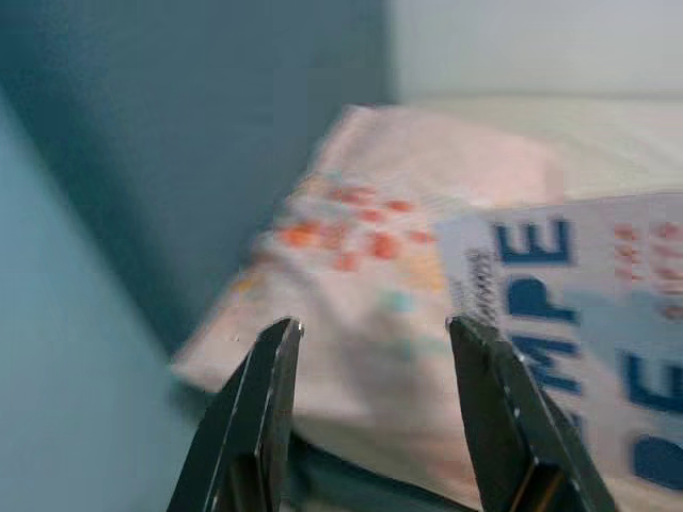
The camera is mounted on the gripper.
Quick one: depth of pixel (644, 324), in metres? 0.186m
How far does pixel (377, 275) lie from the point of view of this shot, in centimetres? 47.6cm
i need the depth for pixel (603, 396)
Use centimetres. 20.3cm
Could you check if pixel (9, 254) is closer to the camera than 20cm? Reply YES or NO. NO
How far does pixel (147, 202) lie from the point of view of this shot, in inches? 15.0in
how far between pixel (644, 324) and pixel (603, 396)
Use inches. 1.6in
